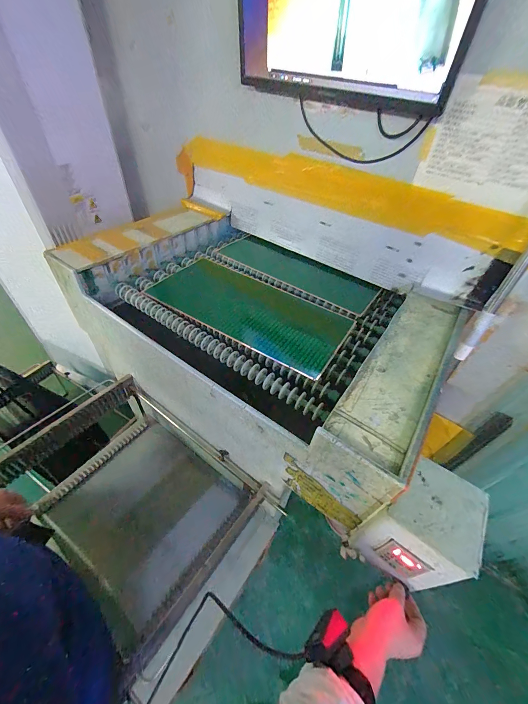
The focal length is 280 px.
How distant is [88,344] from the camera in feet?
4.972

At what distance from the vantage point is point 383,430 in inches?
18.09

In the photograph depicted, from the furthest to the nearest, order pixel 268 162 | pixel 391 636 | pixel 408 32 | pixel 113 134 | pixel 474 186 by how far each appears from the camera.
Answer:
pixel 113 134 → pixel 268 162 → pixel 474 186 → pixel 408 32 → pixel 391 636

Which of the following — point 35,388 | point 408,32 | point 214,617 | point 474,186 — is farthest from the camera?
point 35,388

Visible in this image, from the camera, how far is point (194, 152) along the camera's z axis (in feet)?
3.090

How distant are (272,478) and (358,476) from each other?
11.38 inches

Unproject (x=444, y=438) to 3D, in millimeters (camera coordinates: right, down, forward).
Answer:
(624, 299, 978)

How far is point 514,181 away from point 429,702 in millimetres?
1699

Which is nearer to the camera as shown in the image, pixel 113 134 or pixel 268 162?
pixel 268 162

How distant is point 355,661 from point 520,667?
1.304m

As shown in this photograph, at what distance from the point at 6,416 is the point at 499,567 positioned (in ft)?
7.194

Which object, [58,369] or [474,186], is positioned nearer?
[474,186]

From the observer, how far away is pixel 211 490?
2.900 feet

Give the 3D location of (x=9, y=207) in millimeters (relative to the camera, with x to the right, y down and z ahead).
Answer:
(-930, -531, 1049)

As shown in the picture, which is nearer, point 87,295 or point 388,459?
point 388,459

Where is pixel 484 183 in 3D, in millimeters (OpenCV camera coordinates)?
(464, -354, 591)

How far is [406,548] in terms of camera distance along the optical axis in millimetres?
429

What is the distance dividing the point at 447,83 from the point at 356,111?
0.179m

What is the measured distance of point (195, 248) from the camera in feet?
3.206

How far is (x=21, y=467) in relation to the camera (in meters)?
0.730

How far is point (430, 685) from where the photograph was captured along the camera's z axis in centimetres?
106.3

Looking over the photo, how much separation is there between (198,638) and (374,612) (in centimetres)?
49.0

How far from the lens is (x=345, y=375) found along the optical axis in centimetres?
61.7
